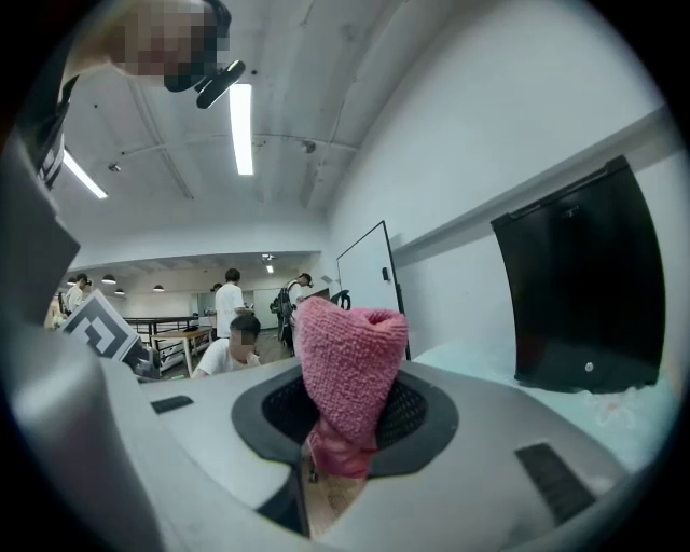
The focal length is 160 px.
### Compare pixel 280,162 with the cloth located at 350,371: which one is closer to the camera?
The cloth located at 350,371.

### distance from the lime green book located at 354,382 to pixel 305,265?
Lime green book not found.

